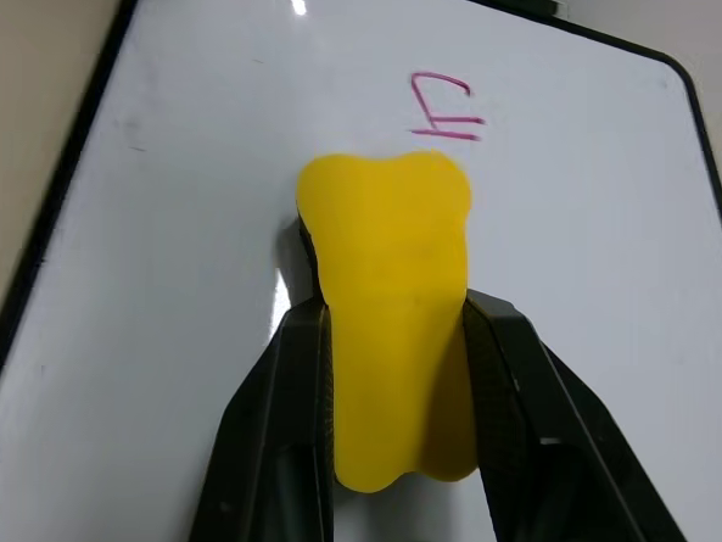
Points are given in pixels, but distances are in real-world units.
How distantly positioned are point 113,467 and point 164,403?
0.047 feet

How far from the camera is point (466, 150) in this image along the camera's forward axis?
138 mm

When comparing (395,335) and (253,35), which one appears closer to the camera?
(395,335)

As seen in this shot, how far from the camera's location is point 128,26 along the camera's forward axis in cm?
11.5

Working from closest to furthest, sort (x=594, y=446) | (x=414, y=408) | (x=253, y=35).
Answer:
1. (x=594, y=446)
2. (x=414, y=408)
3. (x=253, y=35)

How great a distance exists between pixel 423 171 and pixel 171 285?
60mm

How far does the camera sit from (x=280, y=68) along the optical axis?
0.13 metres

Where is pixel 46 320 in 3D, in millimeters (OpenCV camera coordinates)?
(-62, 10, 92)

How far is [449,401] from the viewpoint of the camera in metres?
0.09

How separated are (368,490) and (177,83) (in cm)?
10.1

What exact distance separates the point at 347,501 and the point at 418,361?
37 millimetres

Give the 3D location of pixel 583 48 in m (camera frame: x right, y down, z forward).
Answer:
(0.078, -0.078, 0.167)

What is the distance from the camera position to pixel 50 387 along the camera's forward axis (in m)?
0.09

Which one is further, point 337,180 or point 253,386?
point 337,180

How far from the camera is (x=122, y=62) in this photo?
0.11 metres

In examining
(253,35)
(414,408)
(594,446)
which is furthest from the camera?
(253,35)

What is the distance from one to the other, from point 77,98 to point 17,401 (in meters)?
0.07

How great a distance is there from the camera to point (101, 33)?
0.369 ft

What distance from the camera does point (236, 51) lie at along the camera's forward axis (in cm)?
12.4

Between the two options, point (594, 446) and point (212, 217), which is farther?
point (212, 217)

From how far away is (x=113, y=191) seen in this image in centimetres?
10.3

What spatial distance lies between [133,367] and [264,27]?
94 mm

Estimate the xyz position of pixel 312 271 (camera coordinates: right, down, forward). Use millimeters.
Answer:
(-10, 0, 103)
